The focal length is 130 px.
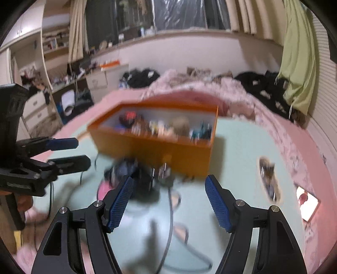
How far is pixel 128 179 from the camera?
9.8cm

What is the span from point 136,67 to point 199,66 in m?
0.759

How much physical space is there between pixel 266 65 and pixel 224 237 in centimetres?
140.6

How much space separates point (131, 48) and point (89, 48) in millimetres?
921

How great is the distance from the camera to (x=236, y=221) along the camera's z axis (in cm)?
5.5

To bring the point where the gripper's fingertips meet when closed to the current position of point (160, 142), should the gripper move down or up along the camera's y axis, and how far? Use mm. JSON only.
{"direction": "up", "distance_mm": 36}

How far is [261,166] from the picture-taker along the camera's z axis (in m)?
0.186

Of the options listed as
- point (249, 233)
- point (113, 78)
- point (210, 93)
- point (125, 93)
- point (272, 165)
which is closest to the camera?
point (249, 233)

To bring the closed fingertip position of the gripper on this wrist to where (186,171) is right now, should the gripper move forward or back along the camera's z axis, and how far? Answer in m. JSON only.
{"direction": "forward", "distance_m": 0.059}

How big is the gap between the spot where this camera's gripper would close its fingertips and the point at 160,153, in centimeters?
5.7

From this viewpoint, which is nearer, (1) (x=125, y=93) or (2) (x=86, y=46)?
(1) (x=125, y=93)

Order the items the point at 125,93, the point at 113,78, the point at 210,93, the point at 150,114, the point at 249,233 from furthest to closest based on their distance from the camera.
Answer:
the point at 113,78
the point at 125,93
the point at 210,93
the point at 150,114
the point at 249,233

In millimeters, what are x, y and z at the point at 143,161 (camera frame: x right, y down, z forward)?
(-40, 32, 207)

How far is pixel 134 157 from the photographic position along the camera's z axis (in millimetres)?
209

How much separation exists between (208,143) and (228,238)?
0.119 metres

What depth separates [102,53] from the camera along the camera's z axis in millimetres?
1366

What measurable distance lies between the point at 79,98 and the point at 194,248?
197.5 centimetres

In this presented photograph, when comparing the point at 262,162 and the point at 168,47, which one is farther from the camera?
the point at 168,47

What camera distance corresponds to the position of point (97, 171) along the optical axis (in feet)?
0.704

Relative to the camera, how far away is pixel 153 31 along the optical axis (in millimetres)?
1031

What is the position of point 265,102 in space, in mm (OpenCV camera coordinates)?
(770, -318, 780)

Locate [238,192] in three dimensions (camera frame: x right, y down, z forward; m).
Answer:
(0.099, 0.071, 0.156)

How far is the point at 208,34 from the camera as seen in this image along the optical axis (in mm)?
879

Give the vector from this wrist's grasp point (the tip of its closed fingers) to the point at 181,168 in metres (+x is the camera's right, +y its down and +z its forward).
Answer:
(0.017, 0.001, 0.058)

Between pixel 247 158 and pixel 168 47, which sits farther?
pixel 168 47

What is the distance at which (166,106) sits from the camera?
276 mm

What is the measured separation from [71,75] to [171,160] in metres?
2.352
